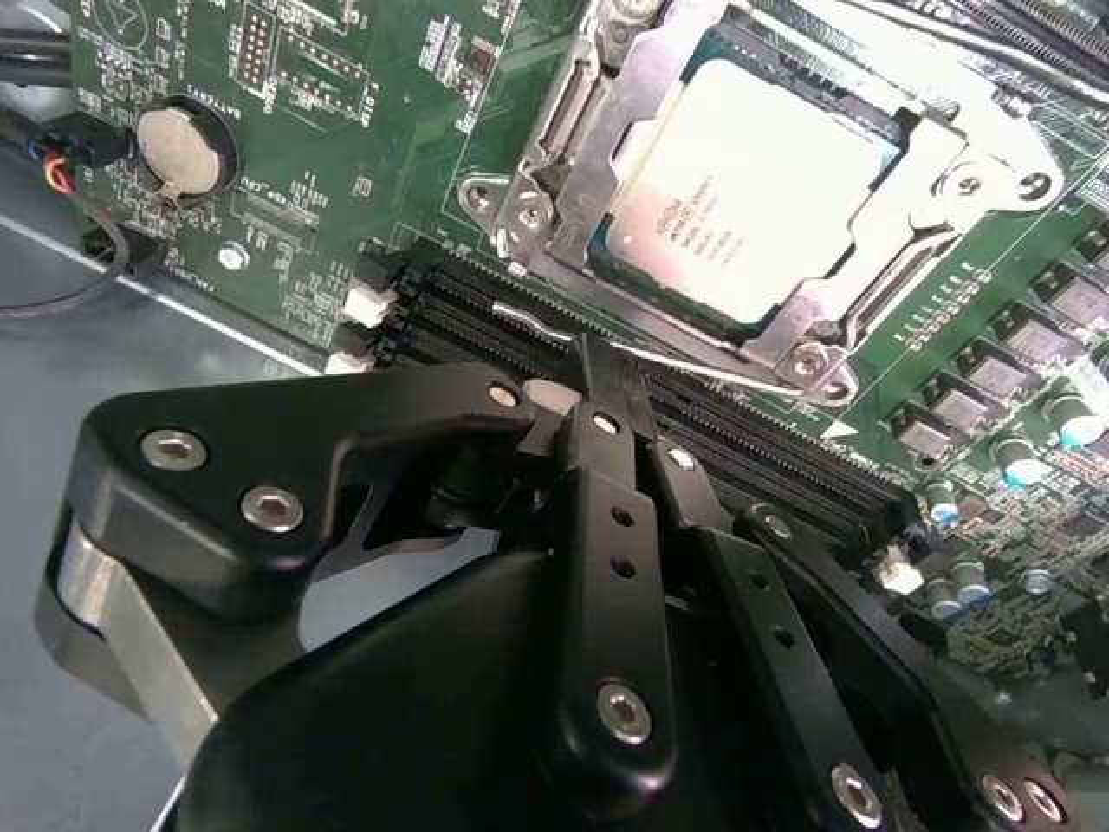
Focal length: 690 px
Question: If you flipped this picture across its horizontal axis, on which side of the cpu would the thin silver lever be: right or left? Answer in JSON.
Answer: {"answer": "left"}

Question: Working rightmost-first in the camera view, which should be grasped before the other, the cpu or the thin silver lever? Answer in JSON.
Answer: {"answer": "the cpu"}

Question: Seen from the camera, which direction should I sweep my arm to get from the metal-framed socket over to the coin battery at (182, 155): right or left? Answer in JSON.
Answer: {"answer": "left"}

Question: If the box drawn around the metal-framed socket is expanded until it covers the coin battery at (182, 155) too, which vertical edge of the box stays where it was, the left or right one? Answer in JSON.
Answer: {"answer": "right"}

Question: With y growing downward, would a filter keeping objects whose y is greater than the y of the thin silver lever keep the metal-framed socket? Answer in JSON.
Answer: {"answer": "no"}

